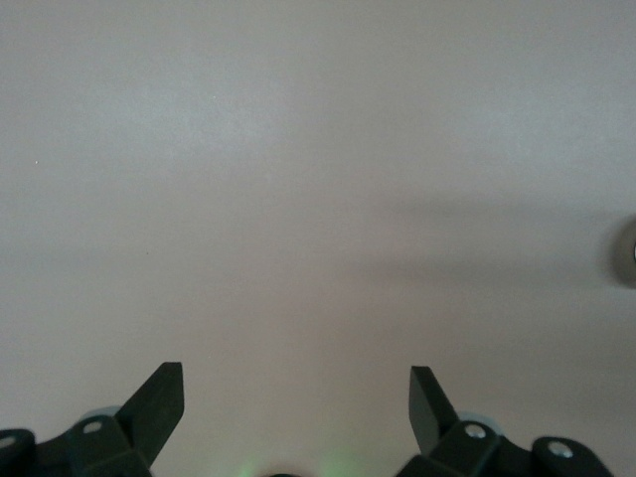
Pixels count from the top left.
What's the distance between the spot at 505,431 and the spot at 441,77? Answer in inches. around 22.9 in
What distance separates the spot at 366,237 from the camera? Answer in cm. around 58.7 cm
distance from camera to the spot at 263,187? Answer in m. around 0.575 m
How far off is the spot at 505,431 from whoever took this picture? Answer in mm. around 645 mm
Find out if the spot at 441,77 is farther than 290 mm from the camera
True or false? true
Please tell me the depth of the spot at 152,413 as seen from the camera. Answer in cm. around 12.4 cm
